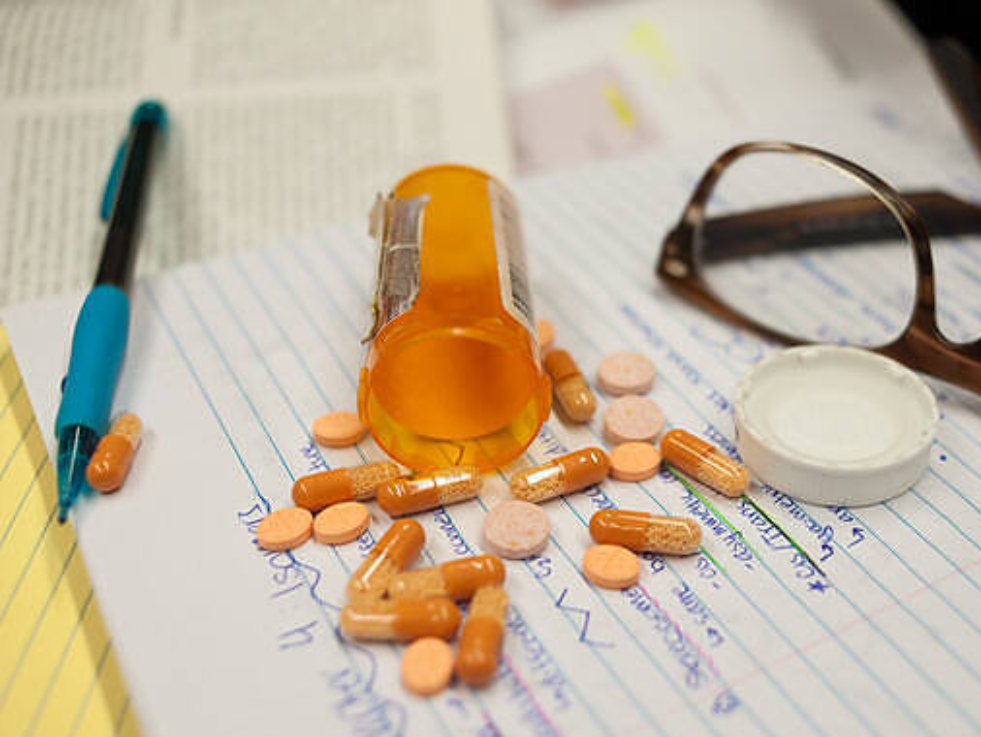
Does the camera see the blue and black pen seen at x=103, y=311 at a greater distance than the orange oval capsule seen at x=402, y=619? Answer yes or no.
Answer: Yes
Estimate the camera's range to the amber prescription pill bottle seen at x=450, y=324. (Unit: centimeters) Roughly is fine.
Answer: 27 cm
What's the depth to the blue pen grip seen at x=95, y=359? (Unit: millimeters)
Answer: 294 mm
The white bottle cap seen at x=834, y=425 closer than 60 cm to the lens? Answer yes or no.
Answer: Yes
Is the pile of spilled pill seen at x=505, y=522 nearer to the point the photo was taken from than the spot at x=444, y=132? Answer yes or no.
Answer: Yes
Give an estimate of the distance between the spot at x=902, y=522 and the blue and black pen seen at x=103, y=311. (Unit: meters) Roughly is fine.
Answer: 0.16 m
